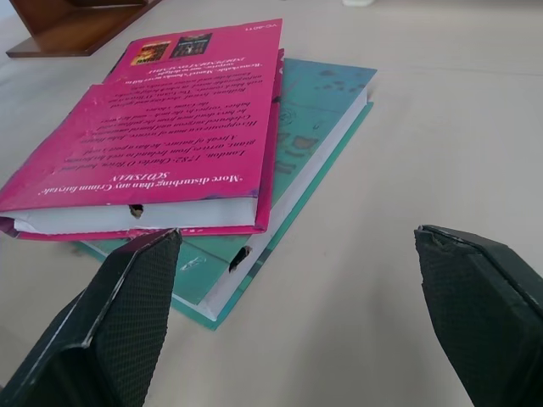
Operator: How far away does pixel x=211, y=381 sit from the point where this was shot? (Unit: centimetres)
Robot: 14.1
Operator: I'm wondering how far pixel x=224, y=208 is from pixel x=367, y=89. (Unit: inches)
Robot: 7.0
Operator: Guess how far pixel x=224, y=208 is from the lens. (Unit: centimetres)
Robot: 16.3
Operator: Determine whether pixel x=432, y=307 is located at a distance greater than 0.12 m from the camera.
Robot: No.
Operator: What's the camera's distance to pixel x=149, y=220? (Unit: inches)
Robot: 7.0
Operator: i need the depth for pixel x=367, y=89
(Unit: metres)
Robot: 0.272
